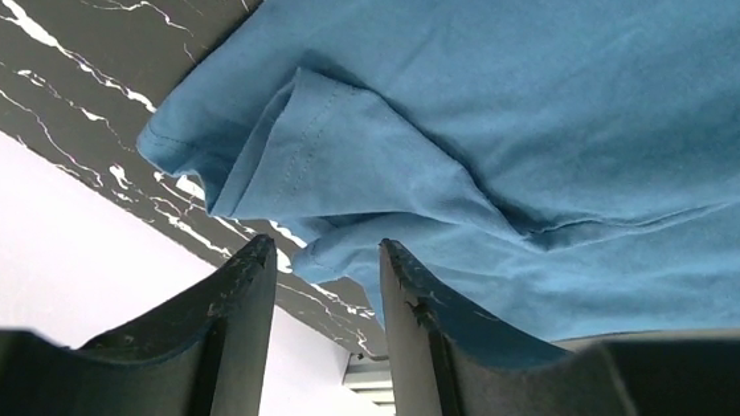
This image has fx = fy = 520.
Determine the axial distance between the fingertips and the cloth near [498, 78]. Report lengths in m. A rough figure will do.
0.05
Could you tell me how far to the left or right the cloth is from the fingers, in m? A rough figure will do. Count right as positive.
+0.05
